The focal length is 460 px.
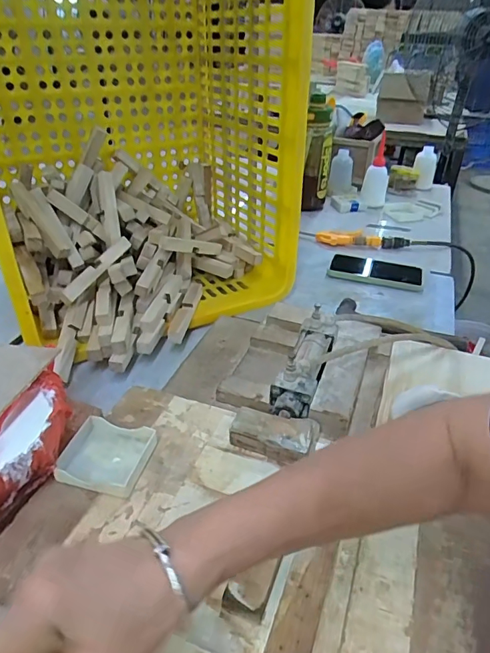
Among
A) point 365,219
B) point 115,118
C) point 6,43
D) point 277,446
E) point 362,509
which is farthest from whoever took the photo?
point 365,219

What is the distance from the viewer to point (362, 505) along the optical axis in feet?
0.913

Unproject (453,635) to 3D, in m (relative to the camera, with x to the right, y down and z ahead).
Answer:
(0.160, 0.236, 0.355)

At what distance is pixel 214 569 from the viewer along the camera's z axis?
24.4 centimetres

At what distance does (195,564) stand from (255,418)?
0.231 meters

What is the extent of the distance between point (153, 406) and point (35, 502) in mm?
150

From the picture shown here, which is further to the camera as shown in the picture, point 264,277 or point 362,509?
point 264,277

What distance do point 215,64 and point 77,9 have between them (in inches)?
8.57

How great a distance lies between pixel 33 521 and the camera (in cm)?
39.5

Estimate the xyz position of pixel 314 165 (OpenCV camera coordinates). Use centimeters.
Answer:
(17.3, -39.7, 114.7)

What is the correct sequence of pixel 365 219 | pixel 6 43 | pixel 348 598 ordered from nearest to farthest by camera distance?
pixel 348 598, pixel 6 43, pixel 365 219

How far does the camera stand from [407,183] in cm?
123.4

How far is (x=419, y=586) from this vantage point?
0.384 metres

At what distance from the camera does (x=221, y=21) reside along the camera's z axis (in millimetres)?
714

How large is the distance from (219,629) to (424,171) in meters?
1.230

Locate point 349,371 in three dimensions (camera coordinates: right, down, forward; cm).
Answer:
(12.1, 5.2, 53.8)

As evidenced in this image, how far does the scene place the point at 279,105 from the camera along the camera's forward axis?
64.8cm

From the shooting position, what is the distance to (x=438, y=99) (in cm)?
234.4

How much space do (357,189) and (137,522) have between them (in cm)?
109.0

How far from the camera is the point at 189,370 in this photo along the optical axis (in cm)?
60.6

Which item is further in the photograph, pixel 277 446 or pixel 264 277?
pixel 264 277

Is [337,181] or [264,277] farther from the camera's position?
[337,181]

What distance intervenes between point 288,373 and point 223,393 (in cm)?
8.1
